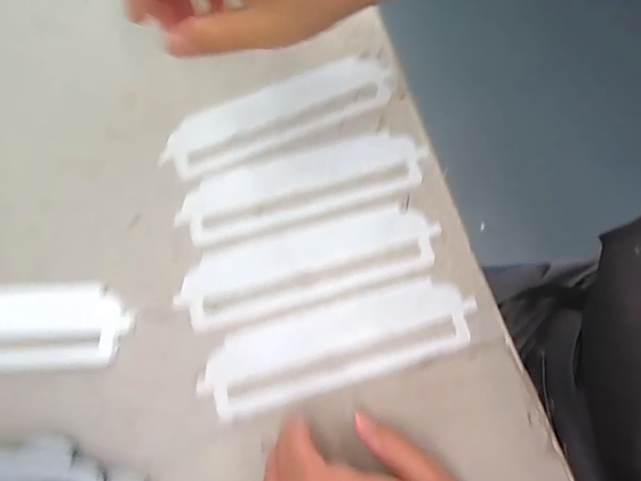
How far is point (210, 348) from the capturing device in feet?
1.035

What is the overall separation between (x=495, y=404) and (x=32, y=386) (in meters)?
0.309

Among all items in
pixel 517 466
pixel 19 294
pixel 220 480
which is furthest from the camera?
pixel 19 294

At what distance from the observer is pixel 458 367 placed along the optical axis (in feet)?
0.947

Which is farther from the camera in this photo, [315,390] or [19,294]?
[19,294]

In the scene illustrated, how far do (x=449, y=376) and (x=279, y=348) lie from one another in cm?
11.8

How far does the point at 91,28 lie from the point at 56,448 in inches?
13.05

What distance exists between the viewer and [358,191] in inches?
13.02

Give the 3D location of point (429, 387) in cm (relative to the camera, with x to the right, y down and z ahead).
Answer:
(7.3, 9.9, 28.9)

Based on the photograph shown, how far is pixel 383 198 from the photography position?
32.8 cm

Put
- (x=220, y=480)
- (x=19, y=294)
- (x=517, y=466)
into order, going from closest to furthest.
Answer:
(x=517, y=466), (x=220, y=480), (x=19, y=294)

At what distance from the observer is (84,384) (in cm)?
31.3

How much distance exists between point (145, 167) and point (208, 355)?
155 millimetres

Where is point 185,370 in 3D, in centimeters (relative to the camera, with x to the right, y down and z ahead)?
(-9.3, 9.1, 31.6)

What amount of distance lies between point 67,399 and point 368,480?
0.208 metres

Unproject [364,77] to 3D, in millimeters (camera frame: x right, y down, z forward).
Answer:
(37, -133, 357)

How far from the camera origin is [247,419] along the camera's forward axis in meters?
0.302

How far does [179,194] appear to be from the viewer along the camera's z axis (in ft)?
1.154

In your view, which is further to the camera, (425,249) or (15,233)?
(15,233)

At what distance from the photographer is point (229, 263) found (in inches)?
12.88

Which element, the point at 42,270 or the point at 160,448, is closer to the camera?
the point at 160,448

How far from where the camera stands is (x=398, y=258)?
1.029 ft

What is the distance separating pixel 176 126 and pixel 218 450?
0.244 m
